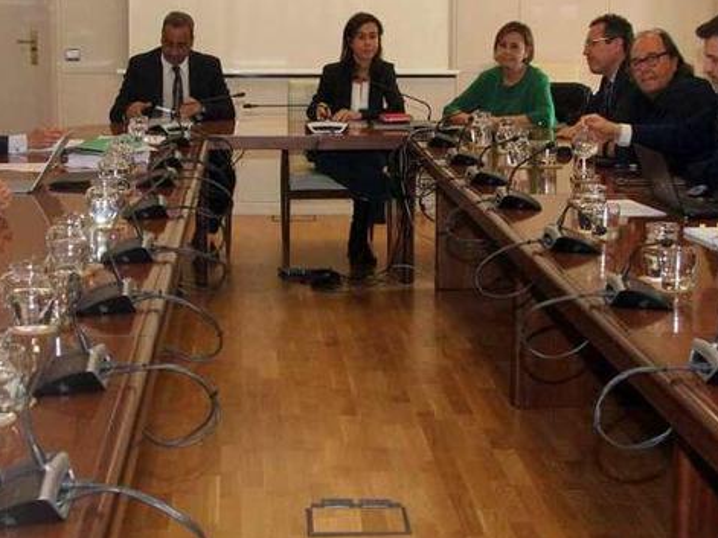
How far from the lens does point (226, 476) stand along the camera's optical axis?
12.8ft

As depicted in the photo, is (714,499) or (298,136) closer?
(714,499)

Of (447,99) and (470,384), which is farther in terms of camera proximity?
(447,99)

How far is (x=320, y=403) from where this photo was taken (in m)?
4.63

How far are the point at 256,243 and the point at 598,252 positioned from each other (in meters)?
4.33

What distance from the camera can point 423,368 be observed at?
5.05 m

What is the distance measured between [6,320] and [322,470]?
5.11 feet

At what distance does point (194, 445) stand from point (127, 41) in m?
4.45

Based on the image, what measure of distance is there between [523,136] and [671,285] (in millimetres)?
2593

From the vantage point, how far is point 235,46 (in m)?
8.19

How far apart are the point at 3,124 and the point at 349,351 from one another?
4.05 meters

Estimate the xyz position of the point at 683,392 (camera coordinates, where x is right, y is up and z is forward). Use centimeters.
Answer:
(50, -19, 218)

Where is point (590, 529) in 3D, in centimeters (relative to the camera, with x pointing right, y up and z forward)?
(57, -64, 352)

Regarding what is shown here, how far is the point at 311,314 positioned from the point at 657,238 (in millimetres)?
2876

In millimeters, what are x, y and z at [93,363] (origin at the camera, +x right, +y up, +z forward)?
(-400, -142, 2133)

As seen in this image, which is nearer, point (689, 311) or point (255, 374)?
point (689, 311)

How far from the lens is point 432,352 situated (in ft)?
17.3

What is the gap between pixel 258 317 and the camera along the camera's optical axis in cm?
582

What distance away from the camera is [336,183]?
266 inches

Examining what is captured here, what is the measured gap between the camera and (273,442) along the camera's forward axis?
13.8 feet

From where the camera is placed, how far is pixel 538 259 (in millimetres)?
3309

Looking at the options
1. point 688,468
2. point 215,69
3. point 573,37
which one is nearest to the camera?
point 688,468

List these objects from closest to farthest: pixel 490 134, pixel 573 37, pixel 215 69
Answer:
pixel 490 134
pixel 215 69
pixel 573 37
